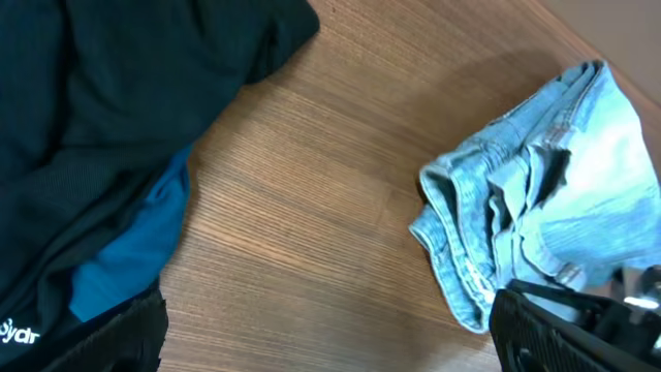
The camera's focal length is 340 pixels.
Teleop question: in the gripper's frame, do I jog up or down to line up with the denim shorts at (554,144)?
down
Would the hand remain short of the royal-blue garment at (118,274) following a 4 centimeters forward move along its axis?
Yep
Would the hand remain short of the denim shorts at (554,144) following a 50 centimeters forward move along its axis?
Nope
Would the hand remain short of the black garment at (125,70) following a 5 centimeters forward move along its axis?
Yep
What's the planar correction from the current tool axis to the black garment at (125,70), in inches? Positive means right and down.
[-4.4, -2.0]
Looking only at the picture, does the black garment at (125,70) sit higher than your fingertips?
Yep
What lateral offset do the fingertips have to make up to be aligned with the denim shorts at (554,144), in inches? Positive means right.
7.7
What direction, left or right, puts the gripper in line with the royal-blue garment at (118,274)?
left
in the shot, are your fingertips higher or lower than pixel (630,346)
Higher
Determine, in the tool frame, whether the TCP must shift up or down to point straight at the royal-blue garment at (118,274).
down
